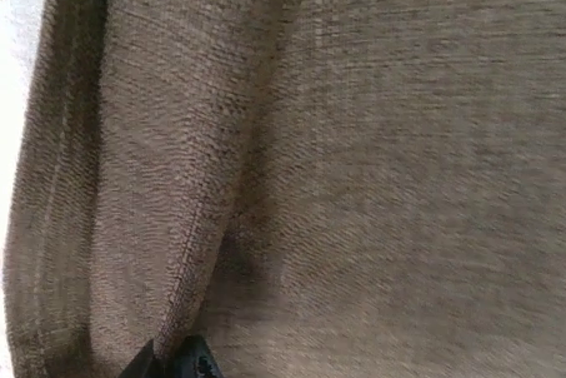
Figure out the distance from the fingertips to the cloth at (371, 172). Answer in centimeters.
6.9 centimeters
